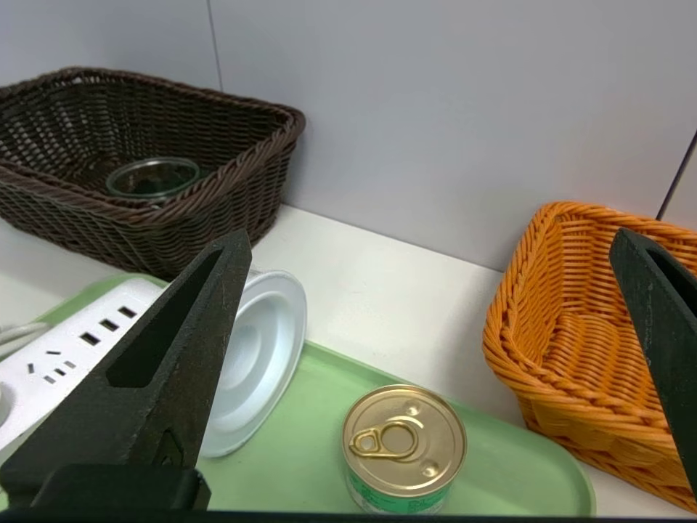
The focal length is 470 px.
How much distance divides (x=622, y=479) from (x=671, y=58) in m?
0.262

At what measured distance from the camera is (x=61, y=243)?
0.446m

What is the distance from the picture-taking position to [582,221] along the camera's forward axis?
34.7cm

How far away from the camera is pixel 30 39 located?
578 millimetres

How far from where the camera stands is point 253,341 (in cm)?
28.2

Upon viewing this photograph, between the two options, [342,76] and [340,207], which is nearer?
[342,76]

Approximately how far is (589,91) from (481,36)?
0.278 feet

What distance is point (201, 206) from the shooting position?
344 mm

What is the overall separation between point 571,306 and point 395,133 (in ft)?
0.679

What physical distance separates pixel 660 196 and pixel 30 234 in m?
0.537

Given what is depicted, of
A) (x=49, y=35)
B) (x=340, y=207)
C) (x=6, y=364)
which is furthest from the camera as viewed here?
(x=49, y=35)

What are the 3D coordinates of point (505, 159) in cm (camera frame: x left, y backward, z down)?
(-12.7, -37.1, -8.2)

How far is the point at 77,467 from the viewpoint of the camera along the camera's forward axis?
0.214ft

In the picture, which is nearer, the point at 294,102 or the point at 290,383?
the point at 290,383

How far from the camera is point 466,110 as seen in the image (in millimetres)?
365

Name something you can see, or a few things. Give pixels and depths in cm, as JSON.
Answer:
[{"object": "tape roll", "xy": [261, 356], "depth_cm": 29.0}, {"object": "orange basket", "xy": [597, 339], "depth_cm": 34.3}, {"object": "tin", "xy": [404, 444], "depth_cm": 24.2}]

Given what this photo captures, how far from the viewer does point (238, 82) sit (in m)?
0.466

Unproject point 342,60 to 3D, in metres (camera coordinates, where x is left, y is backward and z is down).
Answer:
(0.004, -0.397, -0.167)
